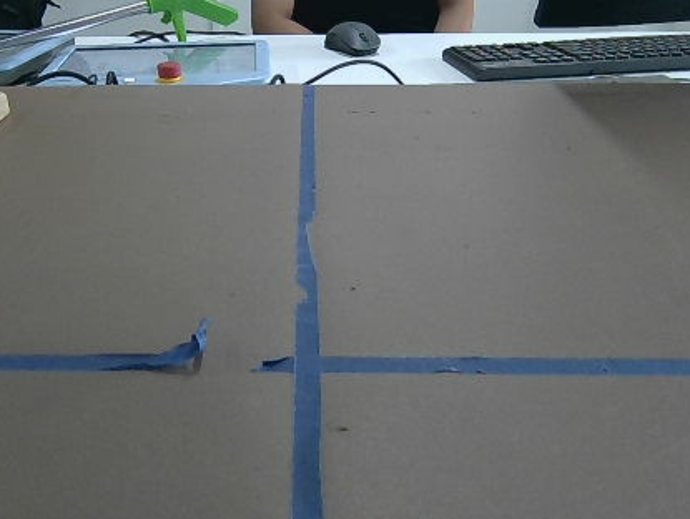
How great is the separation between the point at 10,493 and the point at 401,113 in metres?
0.425

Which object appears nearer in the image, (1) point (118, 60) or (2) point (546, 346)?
(2) point (546, 346)

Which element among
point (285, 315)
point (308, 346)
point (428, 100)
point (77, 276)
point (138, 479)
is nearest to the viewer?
point (138, 479)

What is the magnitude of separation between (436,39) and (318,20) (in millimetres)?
458

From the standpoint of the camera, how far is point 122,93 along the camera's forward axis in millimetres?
620

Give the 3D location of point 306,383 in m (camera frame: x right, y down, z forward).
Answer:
(-0.015, 0.047, 0.293)

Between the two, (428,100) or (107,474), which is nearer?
(107,474)

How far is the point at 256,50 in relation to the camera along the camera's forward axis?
1.059 meters

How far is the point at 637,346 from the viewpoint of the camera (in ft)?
1.063

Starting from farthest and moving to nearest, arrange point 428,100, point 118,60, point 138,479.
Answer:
1. point 118,60
2. point 428,100
3. point 138,479

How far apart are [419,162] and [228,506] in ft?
1.016

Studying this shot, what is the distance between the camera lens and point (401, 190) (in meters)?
0.459

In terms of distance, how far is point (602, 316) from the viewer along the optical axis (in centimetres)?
34.3

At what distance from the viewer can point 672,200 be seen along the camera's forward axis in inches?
18.00

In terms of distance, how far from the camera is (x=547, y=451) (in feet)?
0.874

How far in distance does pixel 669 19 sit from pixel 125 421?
671 millimetres

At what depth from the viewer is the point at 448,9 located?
1673 millimetres

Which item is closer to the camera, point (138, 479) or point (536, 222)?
point (138, 479)

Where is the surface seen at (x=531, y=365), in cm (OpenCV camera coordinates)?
(7.2, 4.1, 31.0)

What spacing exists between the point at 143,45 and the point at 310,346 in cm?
88.6

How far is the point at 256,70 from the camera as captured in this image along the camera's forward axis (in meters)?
0.978

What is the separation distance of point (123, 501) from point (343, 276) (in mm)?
161

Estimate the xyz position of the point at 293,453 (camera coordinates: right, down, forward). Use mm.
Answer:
(-17, 64, 259)
